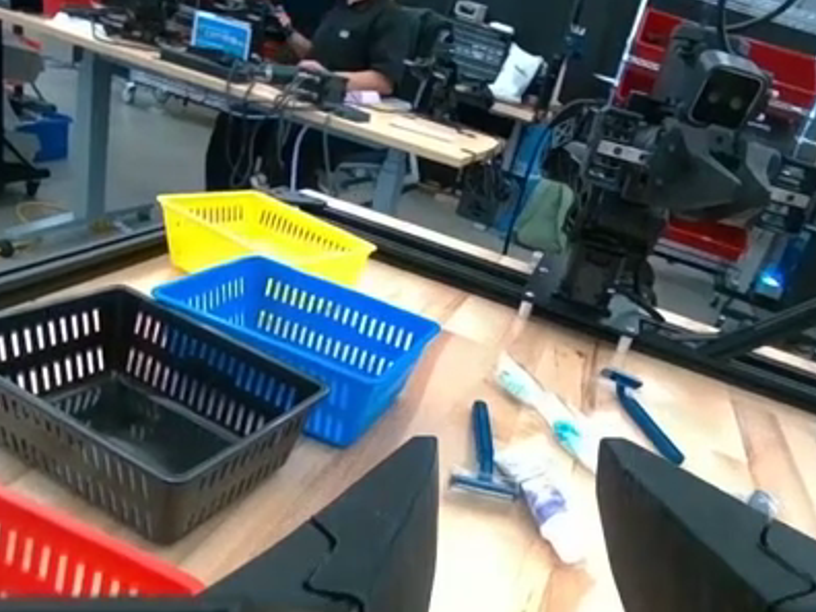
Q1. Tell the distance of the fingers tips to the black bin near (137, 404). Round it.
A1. 13 inches.

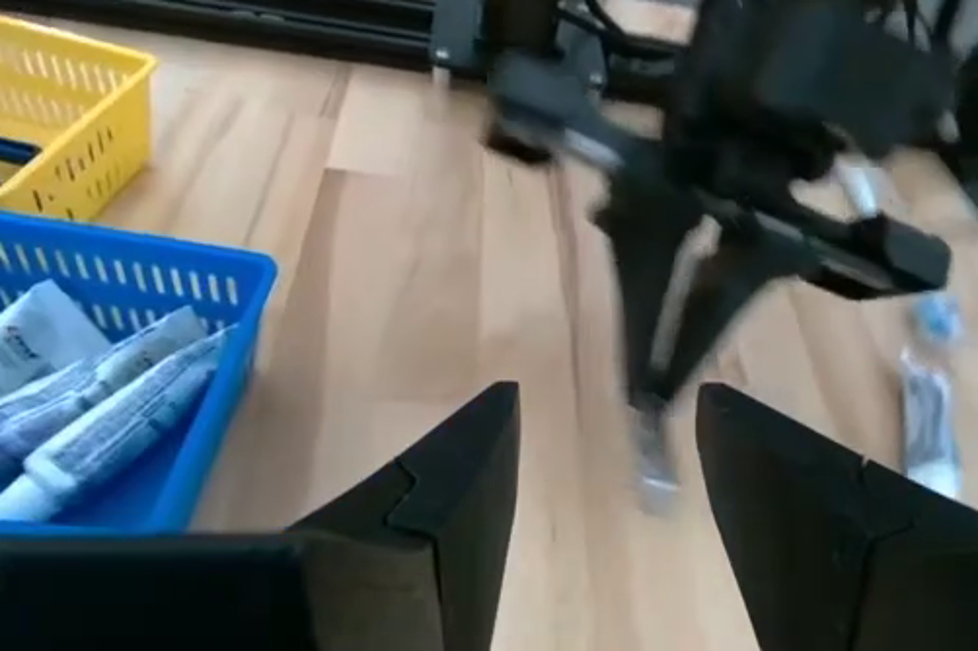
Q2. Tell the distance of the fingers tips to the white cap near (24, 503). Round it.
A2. 8 inches.

